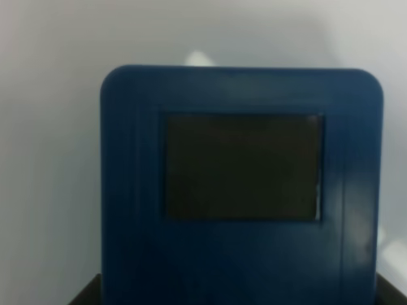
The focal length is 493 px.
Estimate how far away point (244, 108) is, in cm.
9.5
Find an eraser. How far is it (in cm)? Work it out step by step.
Pixel: (240, 227)
Opposite edges: (102, 228), (377, 228)
Apparent span = 377 - 102 = 275 px
Physical span: about 5.5 cm
Distance from the camera = focal length * physical span / apparent span = 493 * 5.5 / 275 = 9.9 cm
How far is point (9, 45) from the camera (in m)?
0.148
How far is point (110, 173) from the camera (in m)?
0.096
